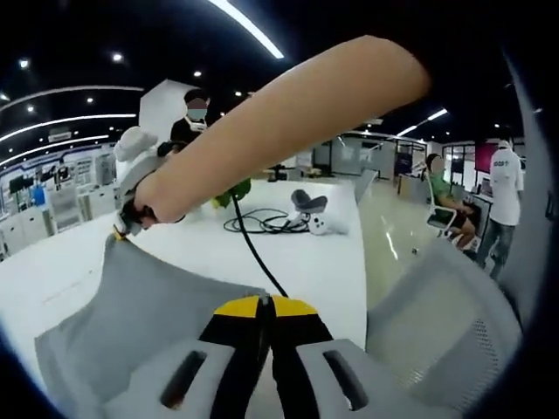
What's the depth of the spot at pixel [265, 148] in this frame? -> around 11.9 centimetres
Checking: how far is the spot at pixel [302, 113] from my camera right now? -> around 10.2 centimetres
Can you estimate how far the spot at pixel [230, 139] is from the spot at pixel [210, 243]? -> around 43.7 centimetres
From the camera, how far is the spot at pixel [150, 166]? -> around 18.3 centimetres
